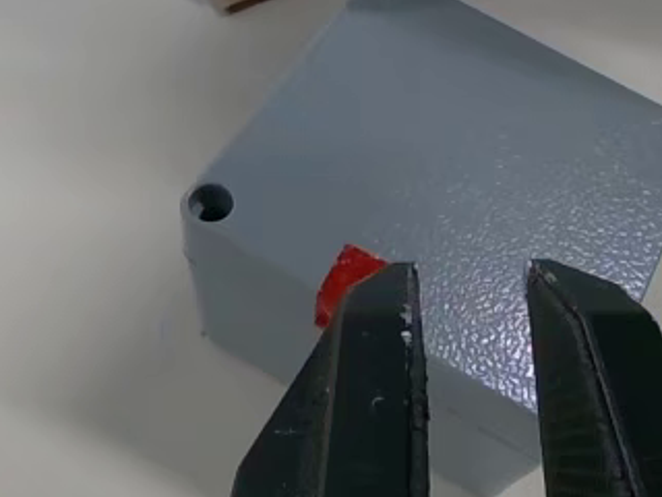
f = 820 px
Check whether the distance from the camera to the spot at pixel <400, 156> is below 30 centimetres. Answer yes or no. Yes.
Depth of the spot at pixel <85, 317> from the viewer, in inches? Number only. 7.2
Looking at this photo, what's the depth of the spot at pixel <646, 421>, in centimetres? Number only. 6.6
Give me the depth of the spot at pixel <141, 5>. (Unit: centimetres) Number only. 22.3
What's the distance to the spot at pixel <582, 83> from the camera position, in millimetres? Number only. 158
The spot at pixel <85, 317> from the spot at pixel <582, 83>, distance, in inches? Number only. 4.6
